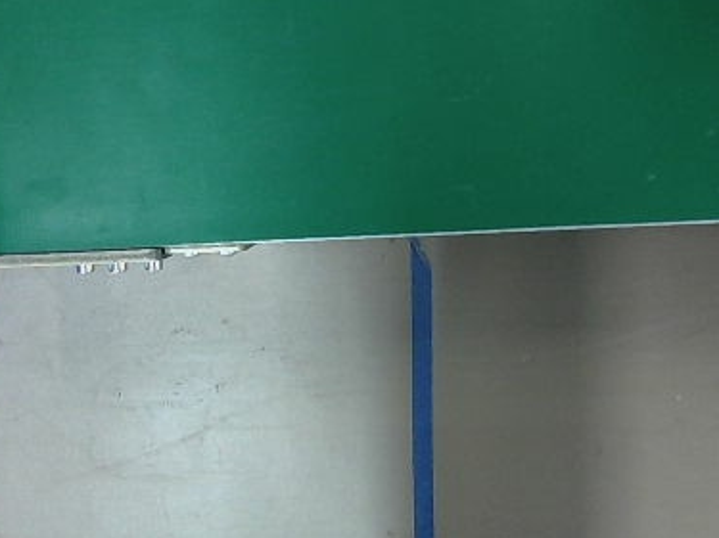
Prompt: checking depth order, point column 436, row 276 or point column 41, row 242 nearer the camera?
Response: Point column 41, row 242.

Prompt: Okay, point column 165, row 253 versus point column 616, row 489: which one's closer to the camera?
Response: Point column 165, row 253.

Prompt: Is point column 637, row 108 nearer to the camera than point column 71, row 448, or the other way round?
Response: Point column 637, row 108.

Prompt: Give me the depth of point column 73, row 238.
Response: 14.1 inches.

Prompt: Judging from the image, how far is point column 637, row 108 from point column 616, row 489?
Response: 7.7 inches.

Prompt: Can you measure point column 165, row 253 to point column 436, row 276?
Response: 5.3 inches.

